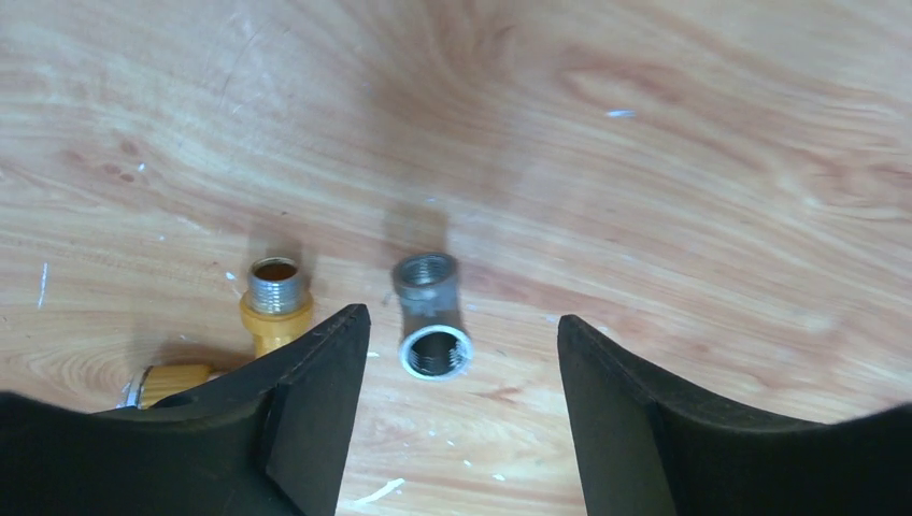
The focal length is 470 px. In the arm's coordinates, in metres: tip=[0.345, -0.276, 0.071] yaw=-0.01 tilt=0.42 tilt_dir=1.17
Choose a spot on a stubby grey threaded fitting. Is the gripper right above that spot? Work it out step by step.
Stubby grey threaded fitting: at (435, 349)
Going straight down, the gripper lands at: (442, 246)
Error right in the image ≈ -0.008 m
Error up in the image ≈ -0.024 m
Image right, in the arm's axes = (cos(yaw), sin(yaw)) = (cos(-0.01), sin(-0.01)) = (1.000, -0.010)
Image up, in the arm's axes = (-sin(yaw), cos(yaw)) = (0.010, 1.000)
Move = error right · image right + error up · image up = -0.008 · (1.000, -0.010) + (-0.024) · (0.010, 1.000) = (-0.008, -0.024) m
Target = tip + move = (0.345, -0.276) + (-0.008, -0.024) = (0.337, -0.300) m
Length of the move = √((-0.008)² + (-0.024)²) = 0.025 m
Lined up (within 0.02 m)? 0.025 ≥ 0.02, so no
